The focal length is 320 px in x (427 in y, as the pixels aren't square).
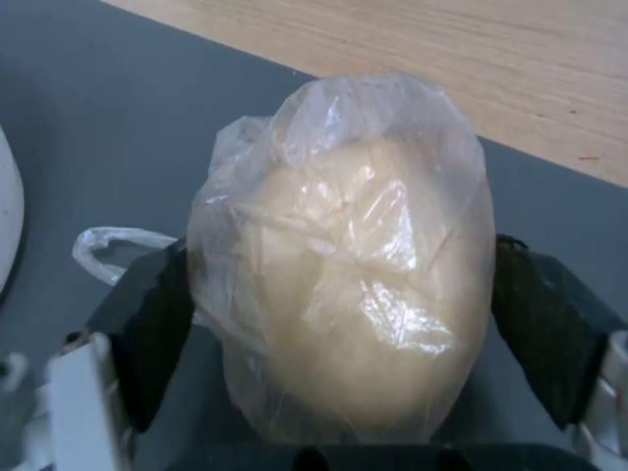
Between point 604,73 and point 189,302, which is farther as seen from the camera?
point 604,73

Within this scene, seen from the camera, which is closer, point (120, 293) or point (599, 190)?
point (120, 293)

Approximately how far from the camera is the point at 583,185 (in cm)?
16.0

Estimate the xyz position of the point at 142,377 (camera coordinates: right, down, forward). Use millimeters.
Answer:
(-44, 26, 80)

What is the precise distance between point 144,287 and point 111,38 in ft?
0.65

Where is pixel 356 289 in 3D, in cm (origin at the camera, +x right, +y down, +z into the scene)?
(1.0, 0.9, 7.9)

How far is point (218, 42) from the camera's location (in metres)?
0.22

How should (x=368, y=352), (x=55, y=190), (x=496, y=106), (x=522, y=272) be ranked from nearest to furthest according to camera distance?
(x=368, y=352), (x=522, y=272), (x=55, y=190), (x=496, y=106)

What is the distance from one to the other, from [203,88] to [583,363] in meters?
0.20

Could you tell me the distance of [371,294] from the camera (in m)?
0.08

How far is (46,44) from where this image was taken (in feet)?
0.69

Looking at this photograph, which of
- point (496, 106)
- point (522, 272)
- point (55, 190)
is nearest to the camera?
point (522, 272)

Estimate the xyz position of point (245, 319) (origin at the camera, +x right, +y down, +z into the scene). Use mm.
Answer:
(-19, 16, 87)

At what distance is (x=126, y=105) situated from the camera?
7.06 inches

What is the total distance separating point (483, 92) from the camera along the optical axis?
0.665 feet

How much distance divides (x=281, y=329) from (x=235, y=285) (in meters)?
0.02

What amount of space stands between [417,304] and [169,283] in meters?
0.07

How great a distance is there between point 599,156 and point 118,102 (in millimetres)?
271

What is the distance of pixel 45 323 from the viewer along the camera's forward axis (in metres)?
0.12

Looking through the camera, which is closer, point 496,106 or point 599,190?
point 599,190

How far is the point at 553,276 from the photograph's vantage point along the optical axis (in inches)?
3.53

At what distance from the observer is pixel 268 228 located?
0.08 m

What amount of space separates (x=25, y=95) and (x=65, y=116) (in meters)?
0.03
